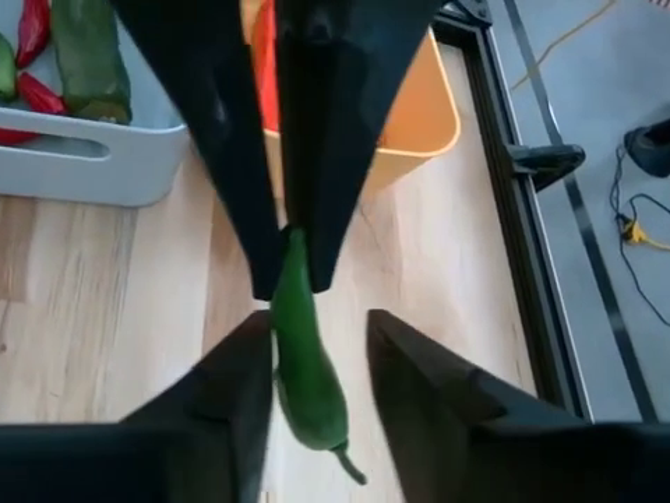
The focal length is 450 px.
Horizontally, is the gripper to the left or right of the dark green cucumber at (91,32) in the frame? right
How must the dark green cucumber at (91,32) translate in the camera frame (left/right, up/down, forward/back) to arrive where the white basket at (115,168) is? [mm] No need to be exact. right by 32 mm, down by 91 mm and back by 47 mm
Would the gripper fingertips be able to reach the red chili pepper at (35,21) by moving at most 400 mm in a straight line? yes
